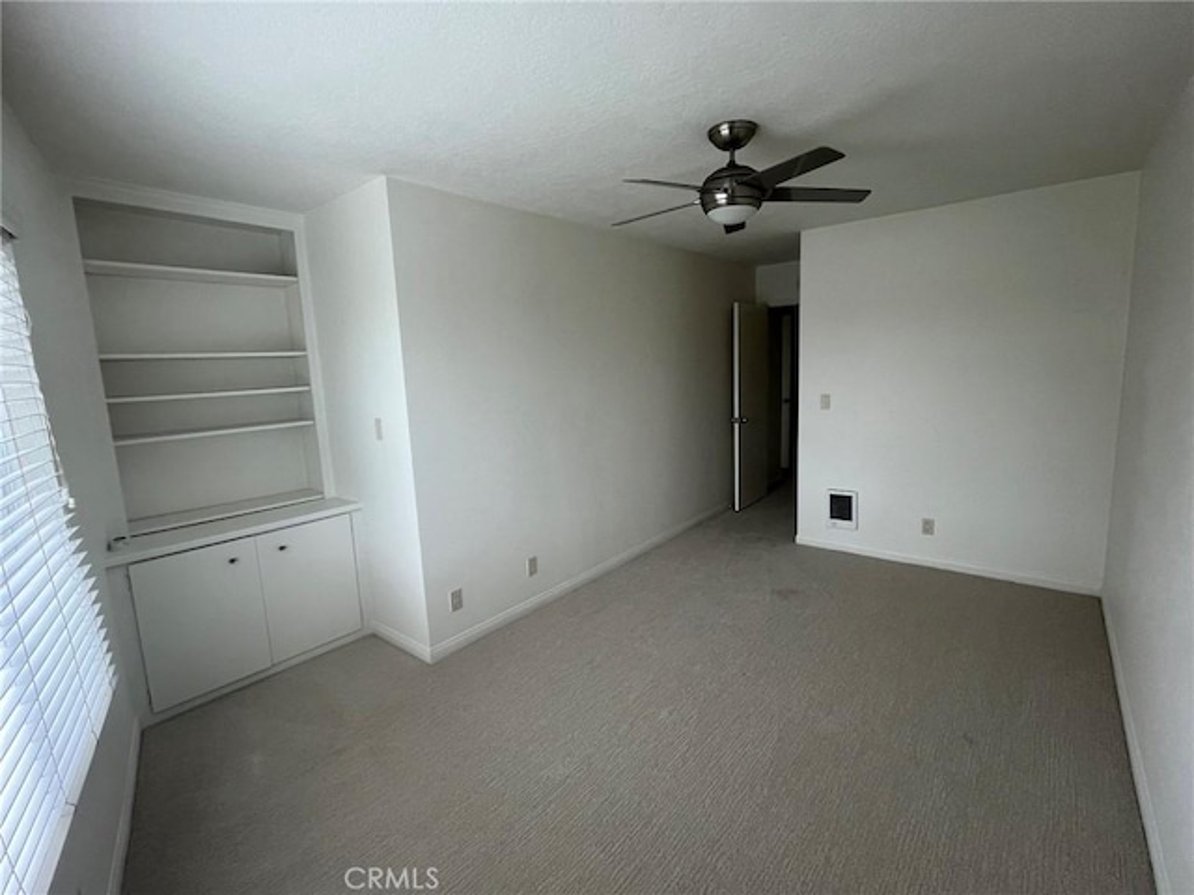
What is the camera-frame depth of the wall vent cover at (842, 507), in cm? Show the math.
Edge pixels: (843, 490), (843, 528)
Actual size parallel to the image plane ≈ 28.9 cm
Size in pixels = 528 − 490 = 38 px
Focal length ≈ 550 px
Depth = focal length × actual size / size in pixels = 550 × 28.9 / 38 = 418.3 cm
